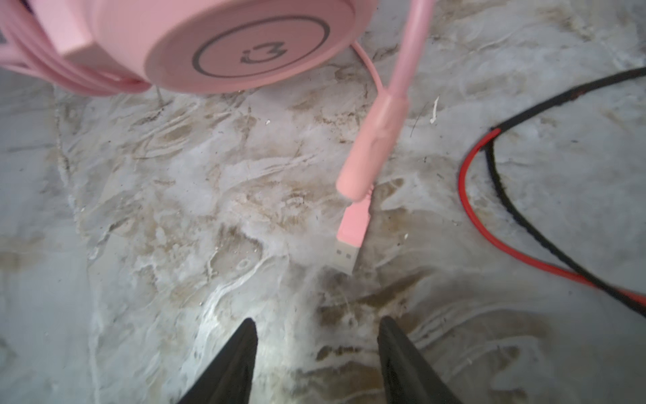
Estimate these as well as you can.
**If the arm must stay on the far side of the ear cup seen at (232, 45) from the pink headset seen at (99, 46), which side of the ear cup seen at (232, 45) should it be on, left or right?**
right

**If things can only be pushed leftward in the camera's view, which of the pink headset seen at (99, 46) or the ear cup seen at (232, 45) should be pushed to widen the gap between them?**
the pink headset

